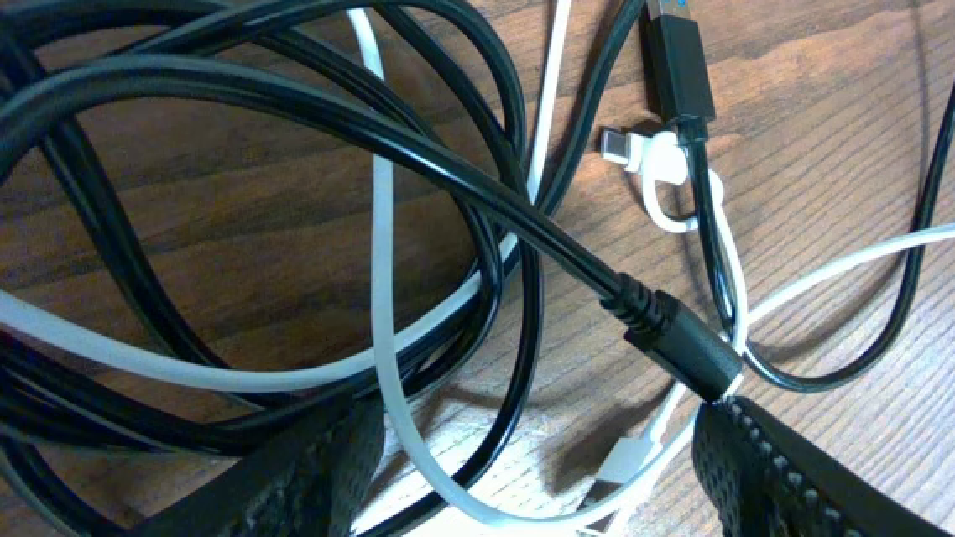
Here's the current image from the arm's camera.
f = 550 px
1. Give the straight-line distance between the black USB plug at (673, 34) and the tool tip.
Approx. 10.3 cm.
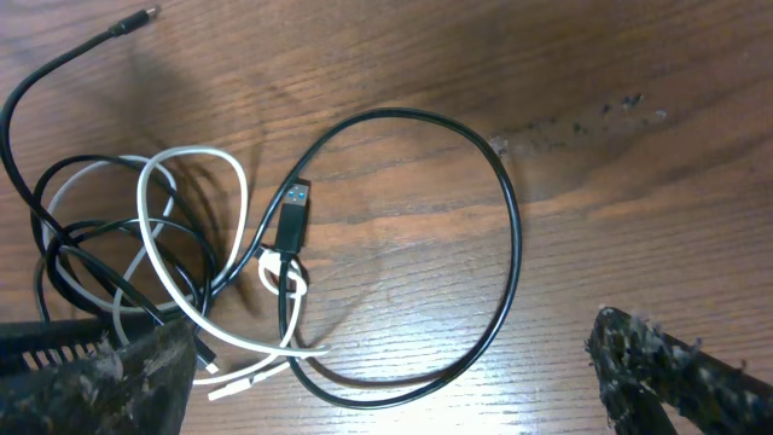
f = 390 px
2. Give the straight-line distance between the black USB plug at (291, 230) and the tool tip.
Approx. 14.3 cm.
